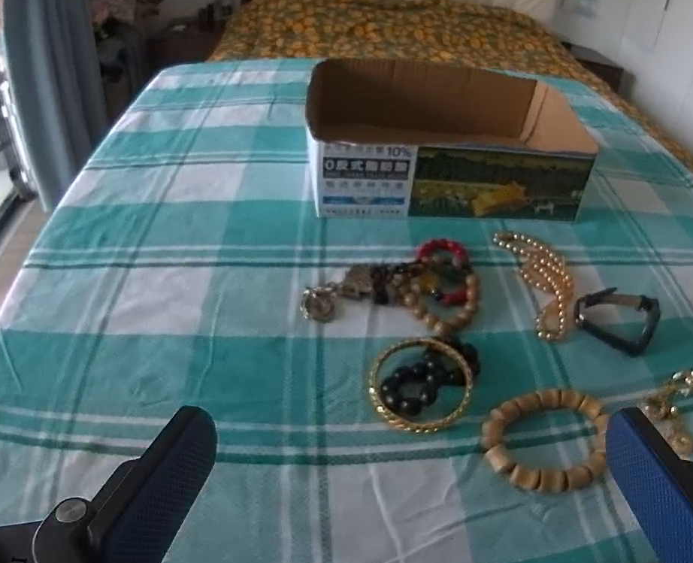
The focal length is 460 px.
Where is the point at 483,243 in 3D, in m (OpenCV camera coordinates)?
(0.116, -0.032, 0.382)

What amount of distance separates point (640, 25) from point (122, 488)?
293.8 centimetres

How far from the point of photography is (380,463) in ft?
0.78

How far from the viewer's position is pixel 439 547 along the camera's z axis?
20.3cm

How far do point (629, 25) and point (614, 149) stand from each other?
2368mm

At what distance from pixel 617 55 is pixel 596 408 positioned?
9.282ft

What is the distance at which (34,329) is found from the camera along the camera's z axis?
0.956 ft

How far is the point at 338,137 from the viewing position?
0.50m

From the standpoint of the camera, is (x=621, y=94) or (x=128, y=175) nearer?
(x=128, y=175)

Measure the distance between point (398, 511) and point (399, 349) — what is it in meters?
0.10

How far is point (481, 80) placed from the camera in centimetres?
48.5

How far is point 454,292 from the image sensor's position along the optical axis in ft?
1.07

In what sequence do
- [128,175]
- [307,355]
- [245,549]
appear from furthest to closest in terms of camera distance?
[128,175] > [307,355] > [245,549]

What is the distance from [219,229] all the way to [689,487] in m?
0.37

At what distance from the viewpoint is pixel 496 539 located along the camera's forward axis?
0.671 ft

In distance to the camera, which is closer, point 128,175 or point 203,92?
point 128,175

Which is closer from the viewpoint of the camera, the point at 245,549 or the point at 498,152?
the point at 245,549

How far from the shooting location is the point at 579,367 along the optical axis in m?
0.29

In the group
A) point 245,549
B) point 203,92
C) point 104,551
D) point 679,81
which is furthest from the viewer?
point 679,81

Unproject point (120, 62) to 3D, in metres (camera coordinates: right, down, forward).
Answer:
(-1.035, -0.951, 1.727)

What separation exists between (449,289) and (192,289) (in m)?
0.19

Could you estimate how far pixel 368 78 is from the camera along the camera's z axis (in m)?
0.48

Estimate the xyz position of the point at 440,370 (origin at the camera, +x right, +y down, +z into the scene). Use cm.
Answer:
(5.5, 5.3, 26.8)
